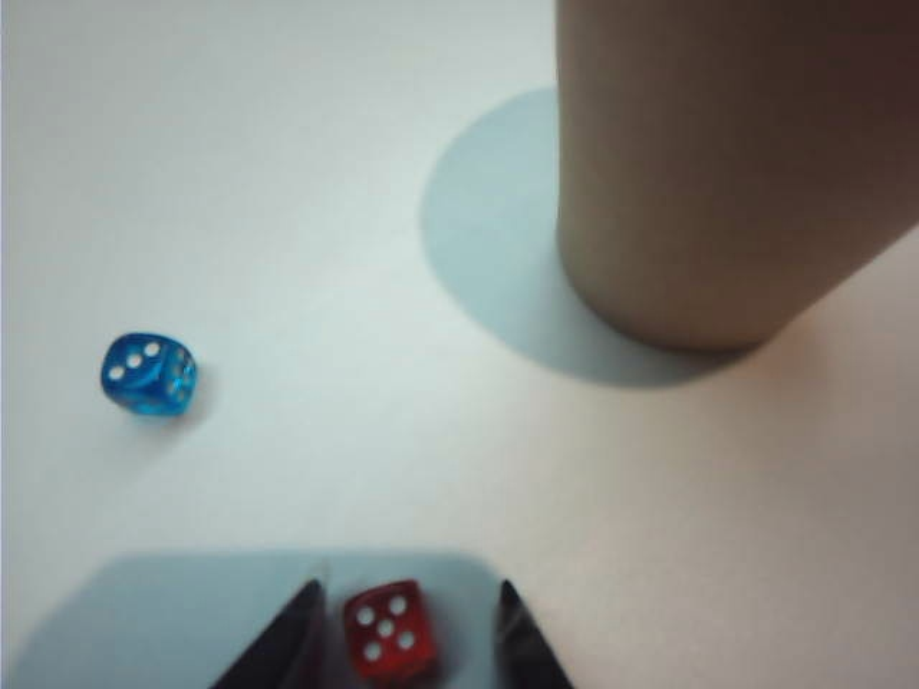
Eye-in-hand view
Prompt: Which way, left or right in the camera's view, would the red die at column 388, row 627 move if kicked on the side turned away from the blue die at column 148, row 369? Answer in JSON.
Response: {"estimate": "left"}

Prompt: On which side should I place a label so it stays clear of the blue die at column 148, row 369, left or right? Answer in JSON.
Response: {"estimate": "right"}

